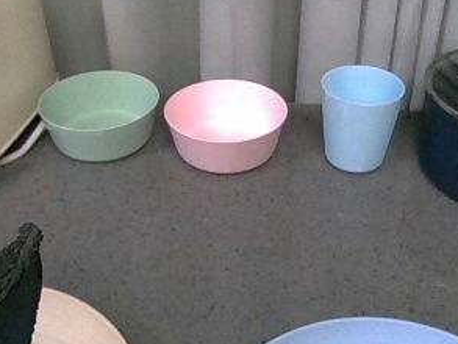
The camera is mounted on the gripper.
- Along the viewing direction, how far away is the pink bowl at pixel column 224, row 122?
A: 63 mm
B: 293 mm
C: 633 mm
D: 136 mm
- C
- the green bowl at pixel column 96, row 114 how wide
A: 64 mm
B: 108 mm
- B
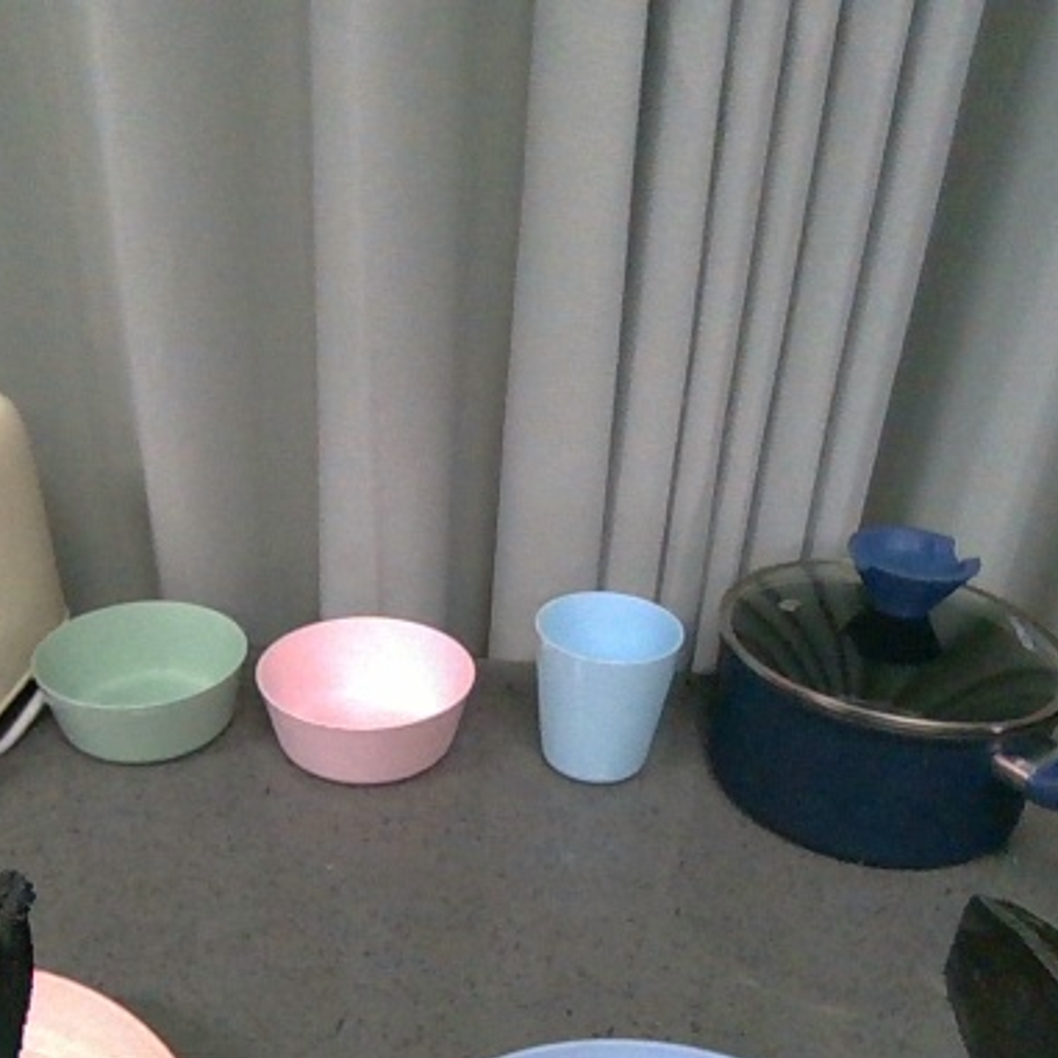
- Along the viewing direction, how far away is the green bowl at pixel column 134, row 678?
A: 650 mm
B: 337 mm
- A
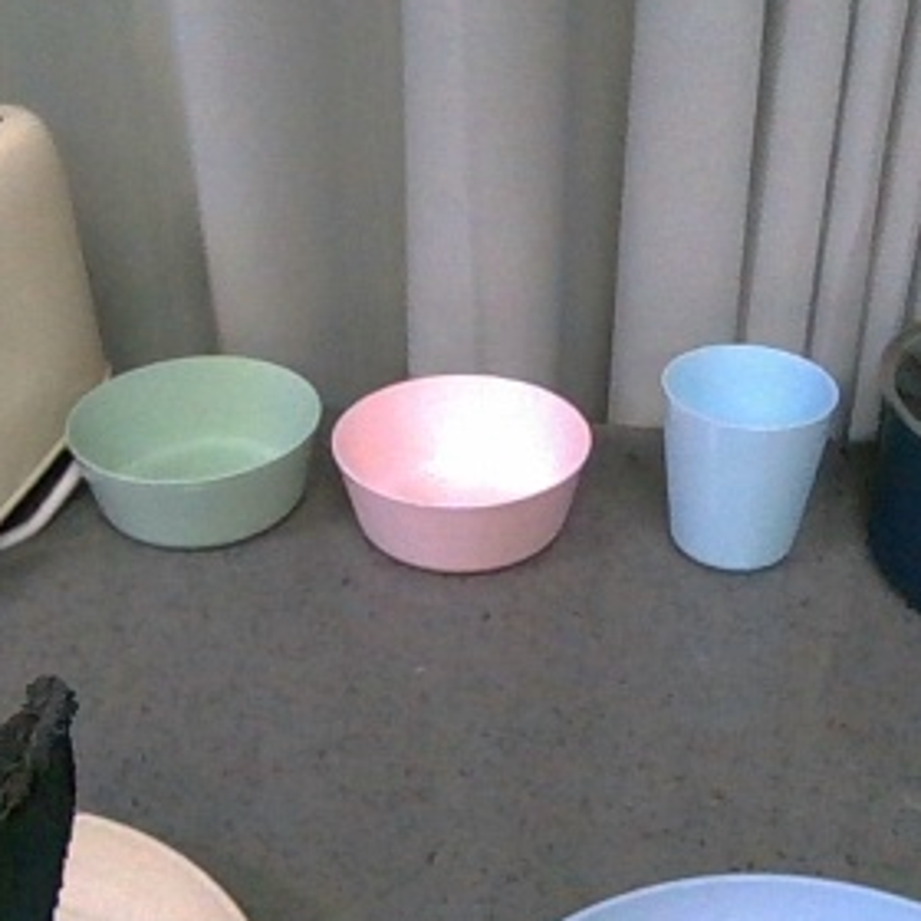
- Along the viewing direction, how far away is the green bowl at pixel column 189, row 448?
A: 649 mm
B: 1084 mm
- A
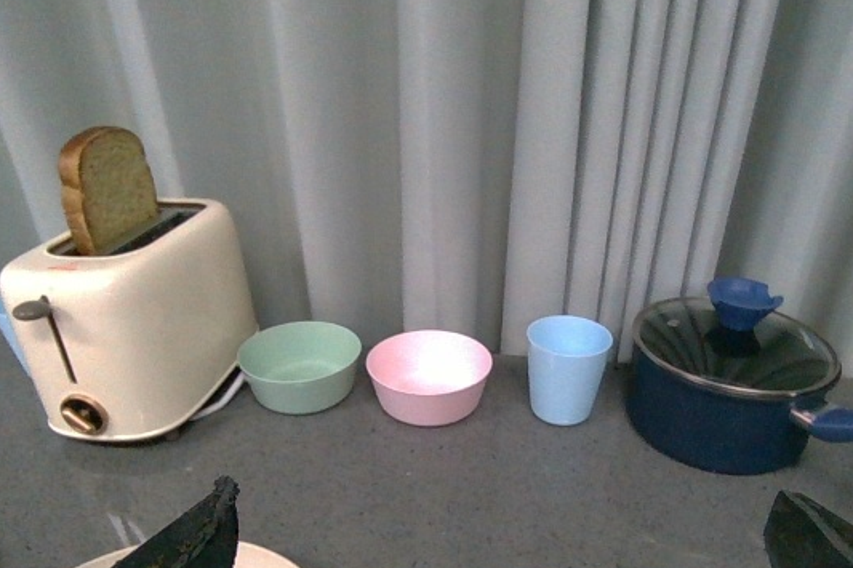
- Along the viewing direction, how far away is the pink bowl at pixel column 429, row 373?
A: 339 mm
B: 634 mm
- B
